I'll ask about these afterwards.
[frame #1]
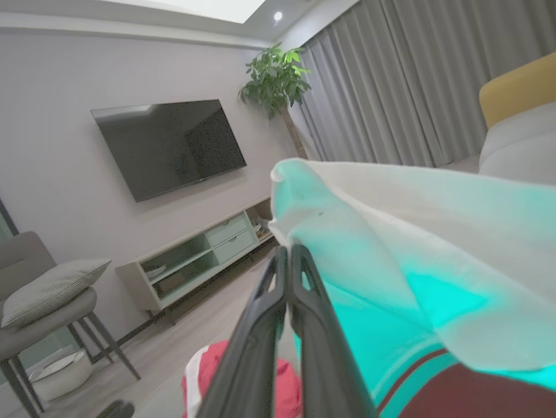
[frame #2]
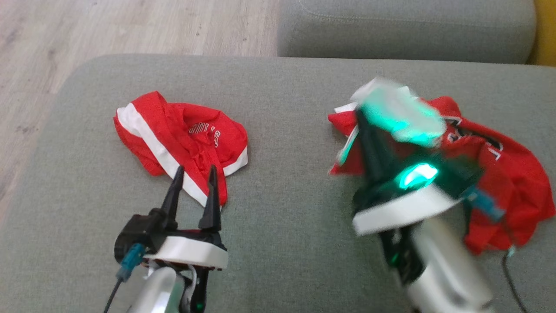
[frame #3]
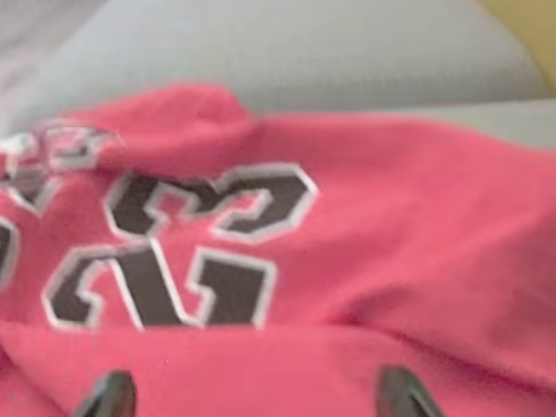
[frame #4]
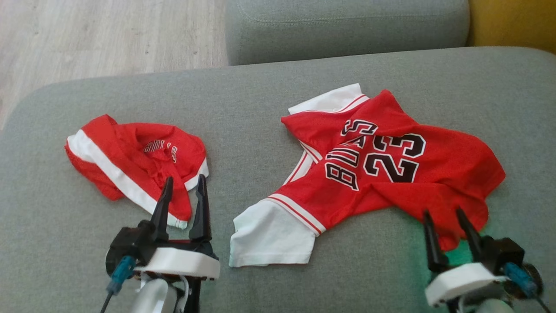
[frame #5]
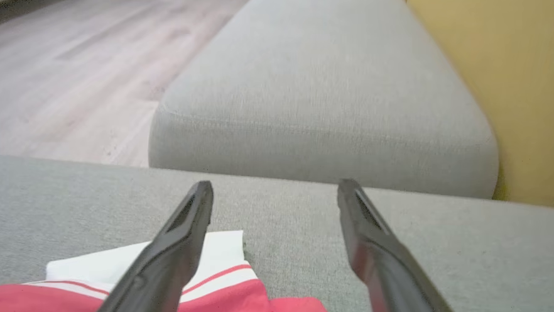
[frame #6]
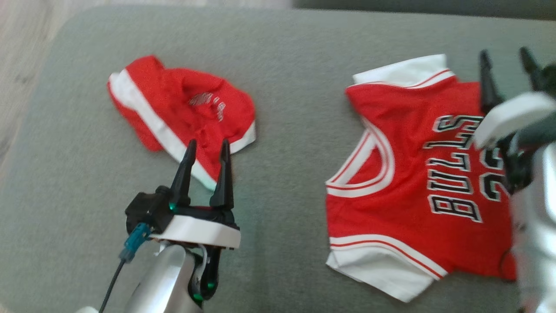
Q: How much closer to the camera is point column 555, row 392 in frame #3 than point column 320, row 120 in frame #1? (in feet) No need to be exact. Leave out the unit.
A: 12
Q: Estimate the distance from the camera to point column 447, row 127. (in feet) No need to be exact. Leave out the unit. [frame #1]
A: 10
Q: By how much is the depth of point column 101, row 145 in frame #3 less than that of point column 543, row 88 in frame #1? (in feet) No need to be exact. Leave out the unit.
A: 6
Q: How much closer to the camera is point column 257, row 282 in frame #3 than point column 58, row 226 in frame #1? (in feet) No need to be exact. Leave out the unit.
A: 5
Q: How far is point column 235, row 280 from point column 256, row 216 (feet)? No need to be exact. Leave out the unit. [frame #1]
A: 3
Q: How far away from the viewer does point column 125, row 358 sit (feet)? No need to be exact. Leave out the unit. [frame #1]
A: 5
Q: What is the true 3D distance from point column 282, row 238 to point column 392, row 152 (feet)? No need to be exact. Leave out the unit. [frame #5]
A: 1
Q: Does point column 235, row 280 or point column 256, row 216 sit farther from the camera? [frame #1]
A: point column 256, row 216
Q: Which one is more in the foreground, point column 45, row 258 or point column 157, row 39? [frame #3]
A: point column 45, row 258
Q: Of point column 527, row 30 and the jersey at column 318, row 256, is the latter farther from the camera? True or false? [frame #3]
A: False
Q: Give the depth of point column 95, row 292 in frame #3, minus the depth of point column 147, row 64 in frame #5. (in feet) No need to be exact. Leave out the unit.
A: -4
